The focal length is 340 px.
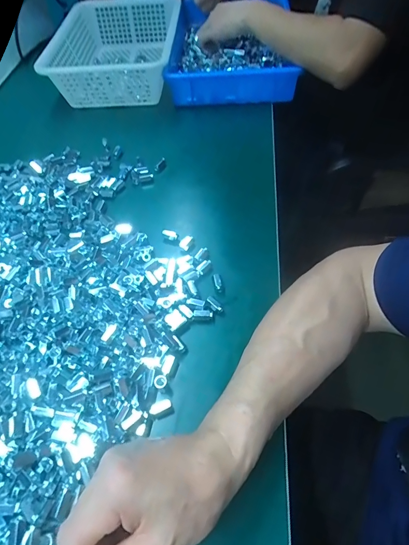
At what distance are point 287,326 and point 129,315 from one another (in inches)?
6.67

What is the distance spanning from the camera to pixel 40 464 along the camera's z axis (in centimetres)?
29.1

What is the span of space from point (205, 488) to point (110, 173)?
44.7cm

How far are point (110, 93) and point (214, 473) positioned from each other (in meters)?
0.64

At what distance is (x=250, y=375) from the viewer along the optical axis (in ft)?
0.93

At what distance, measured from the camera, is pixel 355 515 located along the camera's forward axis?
0.40m

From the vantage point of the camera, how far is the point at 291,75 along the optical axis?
1.863 feet

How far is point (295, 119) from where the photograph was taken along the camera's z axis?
658 mm

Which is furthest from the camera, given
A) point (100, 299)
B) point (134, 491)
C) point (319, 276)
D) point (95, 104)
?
point (95, 104)

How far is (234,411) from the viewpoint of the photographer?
26.5cm

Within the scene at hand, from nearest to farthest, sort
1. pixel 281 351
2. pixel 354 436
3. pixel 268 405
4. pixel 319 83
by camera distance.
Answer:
pixel 268 405
pixel 281 351
pixel 354 436
pixel 319 83

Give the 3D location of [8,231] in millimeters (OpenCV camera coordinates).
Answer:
(-268, -56, 472)

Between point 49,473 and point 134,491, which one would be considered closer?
point 134,491

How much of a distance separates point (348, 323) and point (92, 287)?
0.902 feet

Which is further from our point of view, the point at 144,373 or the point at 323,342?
the point at 144,373

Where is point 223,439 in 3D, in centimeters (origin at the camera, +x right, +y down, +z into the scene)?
(1.4, 12.4, 25.4)

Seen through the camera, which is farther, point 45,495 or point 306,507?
point 306,507

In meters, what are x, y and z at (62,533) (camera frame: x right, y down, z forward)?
(-0.086, 0.159, 0.209)

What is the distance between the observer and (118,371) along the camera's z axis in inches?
13.35

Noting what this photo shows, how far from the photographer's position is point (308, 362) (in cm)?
29.8

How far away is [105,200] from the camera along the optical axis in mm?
505

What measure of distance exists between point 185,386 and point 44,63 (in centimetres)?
60.2

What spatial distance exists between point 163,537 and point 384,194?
0.91m
